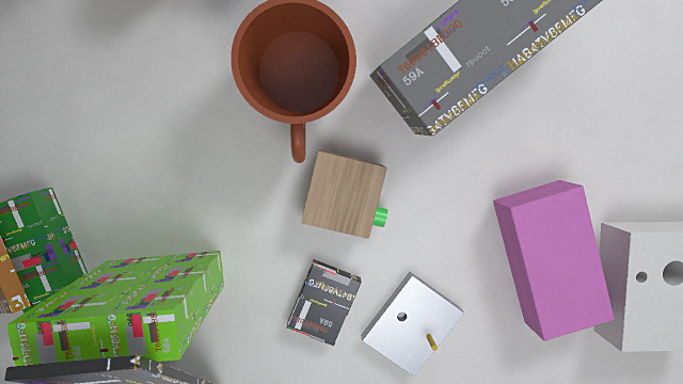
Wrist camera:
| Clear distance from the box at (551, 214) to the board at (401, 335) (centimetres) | 5 |
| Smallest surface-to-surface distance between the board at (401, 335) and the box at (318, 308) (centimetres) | 2 |
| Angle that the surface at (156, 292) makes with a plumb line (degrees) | 0 |
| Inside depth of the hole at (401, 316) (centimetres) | 1 |
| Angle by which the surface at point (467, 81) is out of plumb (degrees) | 90 |
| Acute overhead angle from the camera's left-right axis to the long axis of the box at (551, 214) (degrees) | 73 |
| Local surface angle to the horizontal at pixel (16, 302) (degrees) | 50 |
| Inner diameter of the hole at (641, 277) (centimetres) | 1 |
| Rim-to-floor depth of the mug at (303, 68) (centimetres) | 8 |
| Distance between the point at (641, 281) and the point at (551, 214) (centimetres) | 10 |
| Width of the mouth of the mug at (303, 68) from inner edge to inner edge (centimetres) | 8 |
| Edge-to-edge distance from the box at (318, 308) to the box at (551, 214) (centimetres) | 14 |
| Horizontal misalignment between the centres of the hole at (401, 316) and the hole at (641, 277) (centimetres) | 21 |
